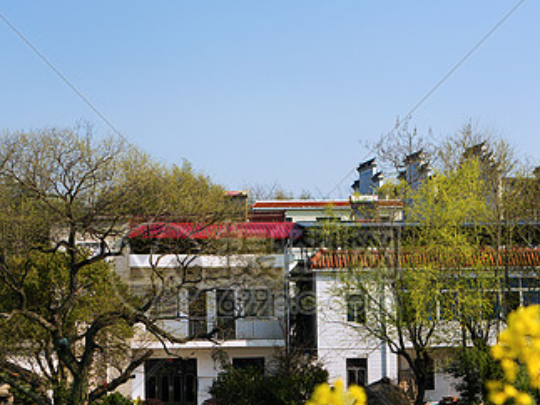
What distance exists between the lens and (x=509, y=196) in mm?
35288

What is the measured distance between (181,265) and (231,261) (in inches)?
144

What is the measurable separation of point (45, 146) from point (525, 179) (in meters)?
15.4

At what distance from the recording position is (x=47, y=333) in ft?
101

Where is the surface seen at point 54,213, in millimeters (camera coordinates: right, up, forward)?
(-5980, -310, 30142)

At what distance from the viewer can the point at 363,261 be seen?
118 ft

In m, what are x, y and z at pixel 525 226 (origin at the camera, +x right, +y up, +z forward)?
(8.00, -0.77, 34.20)

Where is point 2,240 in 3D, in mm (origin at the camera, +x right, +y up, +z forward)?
(-7393, -1047, 29981)

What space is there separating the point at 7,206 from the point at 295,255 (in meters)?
15.8

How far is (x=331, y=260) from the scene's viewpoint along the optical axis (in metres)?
41.5

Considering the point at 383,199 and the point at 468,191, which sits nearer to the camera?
the point at 468,191

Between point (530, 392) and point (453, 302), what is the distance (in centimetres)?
3009

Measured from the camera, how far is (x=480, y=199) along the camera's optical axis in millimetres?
34357

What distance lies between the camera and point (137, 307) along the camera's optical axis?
31.6 m

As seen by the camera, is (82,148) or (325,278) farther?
(325,278)

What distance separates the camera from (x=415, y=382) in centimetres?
3845

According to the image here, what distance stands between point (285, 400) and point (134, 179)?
812cm

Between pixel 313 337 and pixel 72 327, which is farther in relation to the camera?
pixel 313 337

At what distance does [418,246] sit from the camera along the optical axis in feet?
113

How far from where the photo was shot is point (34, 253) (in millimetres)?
31777

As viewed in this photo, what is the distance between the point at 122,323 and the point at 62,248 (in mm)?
4455
